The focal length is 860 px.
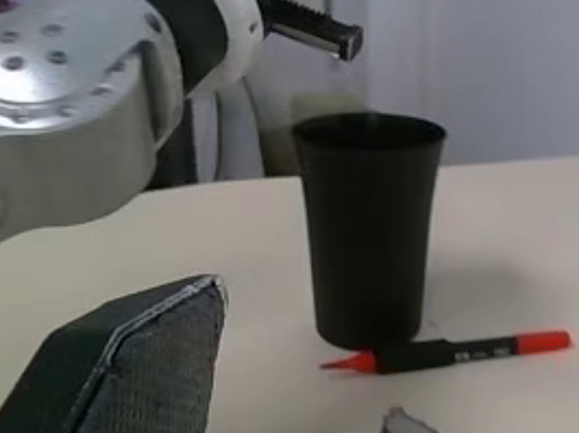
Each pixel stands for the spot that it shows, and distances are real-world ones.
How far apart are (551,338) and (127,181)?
0.964ft

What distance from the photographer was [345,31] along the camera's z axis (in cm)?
35.3

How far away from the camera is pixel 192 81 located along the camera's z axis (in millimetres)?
313

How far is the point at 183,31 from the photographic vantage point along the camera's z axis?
30.3 centimetres

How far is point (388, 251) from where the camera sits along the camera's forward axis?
0.48m

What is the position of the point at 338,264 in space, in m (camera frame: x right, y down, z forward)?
(0.029, 0.027, 0.489)

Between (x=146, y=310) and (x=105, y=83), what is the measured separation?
19.2 centimetres

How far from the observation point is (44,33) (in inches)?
10.79

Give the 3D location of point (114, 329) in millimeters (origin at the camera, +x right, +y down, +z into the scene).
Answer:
(-15, 10, 79)

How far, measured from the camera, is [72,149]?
262mm

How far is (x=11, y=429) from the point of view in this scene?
6.9 centimetres

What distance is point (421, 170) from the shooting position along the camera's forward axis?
0.47m

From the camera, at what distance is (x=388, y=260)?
1.585 ft

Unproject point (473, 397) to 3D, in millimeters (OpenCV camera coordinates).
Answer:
(94, 93, 430)
